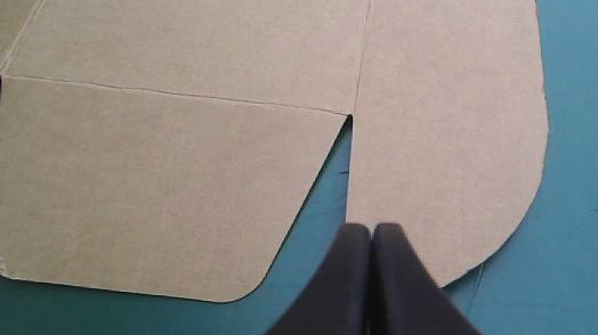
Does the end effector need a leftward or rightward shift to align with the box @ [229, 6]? I'd say left.
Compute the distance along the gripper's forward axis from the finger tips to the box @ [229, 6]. Estimated 21.1 centimetres.
